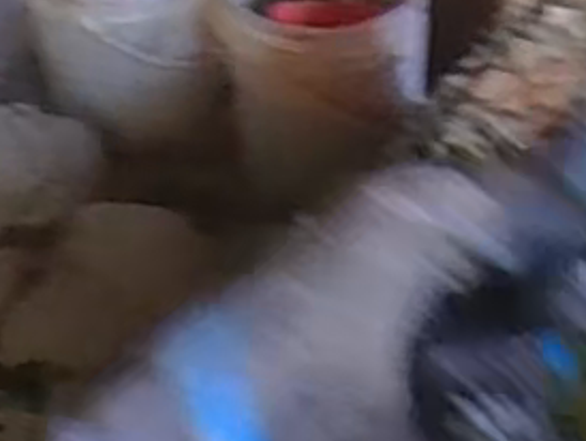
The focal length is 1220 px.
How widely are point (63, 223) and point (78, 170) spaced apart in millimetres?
101

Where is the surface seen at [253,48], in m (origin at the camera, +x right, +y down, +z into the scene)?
(-0.051, -0.223, 1.579)

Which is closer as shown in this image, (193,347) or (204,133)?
(193,347)

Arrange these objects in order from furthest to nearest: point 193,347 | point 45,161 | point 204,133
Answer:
point 204,133
point 45,161
point 193,347

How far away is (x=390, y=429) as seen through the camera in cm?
31.5

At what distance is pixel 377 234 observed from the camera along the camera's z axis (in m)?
0.308

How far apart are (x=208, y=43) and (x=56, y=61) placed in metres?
0.258

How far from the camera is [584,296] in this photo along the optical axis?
323mm

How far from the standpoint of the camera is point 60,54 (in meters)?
1.738

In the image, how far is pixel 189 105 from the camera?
181.2 cm

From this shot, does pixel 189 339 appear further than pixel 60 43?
No

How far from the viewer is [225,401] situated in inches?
12.17

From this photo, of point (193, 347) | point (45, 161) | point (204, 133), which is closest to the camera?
point (193, 347)

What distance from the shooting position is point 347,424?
1.022ft

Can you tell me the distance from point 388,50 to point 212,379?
47.44 inches

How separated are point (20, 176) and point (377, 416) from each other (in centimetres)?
129.2

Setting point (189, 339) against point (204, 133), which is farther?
point (204, 133)

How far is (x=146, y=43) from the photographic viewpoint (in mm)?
1670

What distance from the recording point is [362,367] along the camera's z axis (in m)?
0.308

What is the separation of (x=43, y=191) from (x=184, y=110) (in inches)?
13.14

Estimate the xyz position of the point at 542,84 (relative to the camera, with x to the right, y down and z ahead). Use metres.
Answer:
(0.192, -0.106, 0.974)

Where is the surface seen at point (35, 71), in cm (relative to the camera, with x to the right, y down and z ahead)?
(-40.5, -23.3, 188.4)

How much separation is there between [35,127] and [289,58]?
14.58 inches
